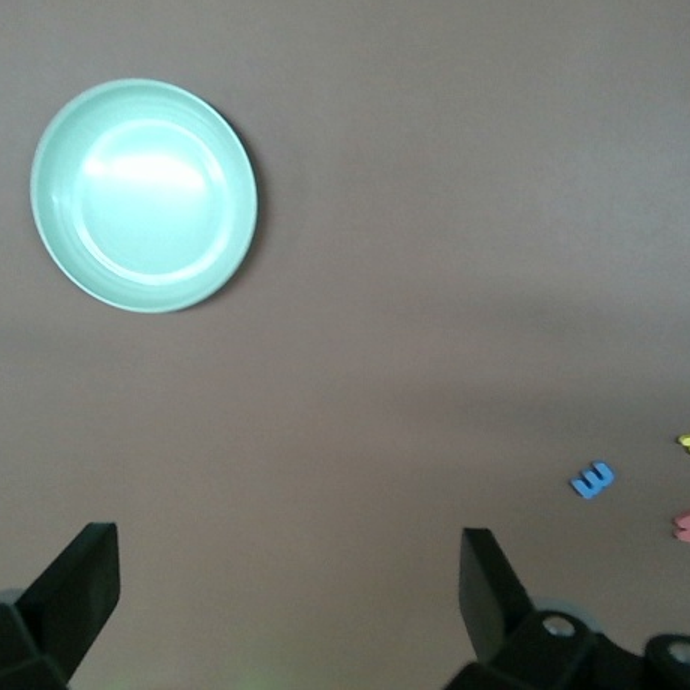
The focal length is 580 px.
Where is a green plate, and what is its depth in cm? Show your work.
Pixel: (144, 183)
Endpoints: (60, 112), (227, 279)
Size in the image = √((227 − 60)² + (279 − 112)²) = 236 px
Actual size ≈ 20.1 cm
Distance from the camera = focal length × actual size / size in the image = 580 × 20.1 / 236 = 49.4 cm
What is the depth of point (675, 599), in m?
0.607
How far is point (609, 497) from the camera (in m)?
0.585
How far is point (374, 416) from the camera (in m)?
0.572
